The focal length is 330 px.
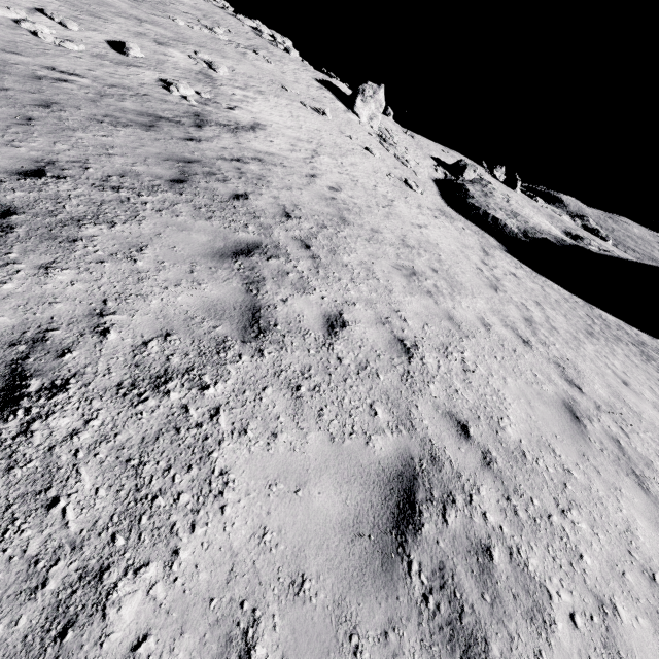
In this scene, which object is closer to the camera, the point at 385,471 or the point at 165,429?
the point at 165,429

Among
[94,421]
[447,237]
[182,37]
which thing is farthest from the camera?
[182,37]

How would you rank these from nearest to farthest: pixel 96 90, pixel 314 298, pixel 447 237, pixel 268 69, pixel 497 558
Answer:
pixel 497 558, pixel 314 298, pixel 96 90, pixel 447 237, pixel 268 69

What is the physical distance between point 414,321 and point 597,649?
4.06 meters

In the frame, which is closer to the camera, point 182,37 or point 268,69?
point 182,37

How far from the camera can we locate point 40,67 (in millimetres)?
9414

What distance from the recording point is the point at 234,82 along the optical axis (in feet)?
60.5

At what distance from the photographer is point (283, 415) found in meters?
3.04

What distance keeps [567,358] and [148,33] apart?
2468 centimetres

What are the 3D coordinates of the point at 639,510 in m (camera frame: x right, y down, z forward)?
(3.75, 2.19, 3.98)

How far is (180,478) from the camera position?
7.55ft

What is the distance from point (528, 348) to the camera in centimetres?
700

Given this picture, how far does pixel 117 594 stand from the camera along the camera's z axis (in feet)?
5.74

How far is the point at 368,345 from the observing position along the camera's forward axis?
4.42 meters

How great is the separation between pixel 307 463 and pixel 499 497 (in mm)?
1962

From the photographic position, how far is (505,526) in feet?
9.72

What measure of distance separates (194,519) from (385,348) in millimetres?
3047

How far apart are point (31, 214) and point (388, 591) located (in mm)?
5380

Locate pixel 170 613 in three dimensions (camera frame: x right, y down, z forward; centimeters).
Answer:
(-85, 152, 177)

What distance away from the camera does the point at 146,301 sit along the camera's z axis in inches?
139

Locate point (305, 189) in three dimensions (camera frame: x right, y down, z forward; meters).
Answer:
(-0.71, -4.09, 9.66)

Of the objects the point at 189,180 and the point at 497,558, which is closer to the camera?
the point at 497,558

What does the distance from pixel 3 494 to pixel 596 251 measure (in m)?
32.2
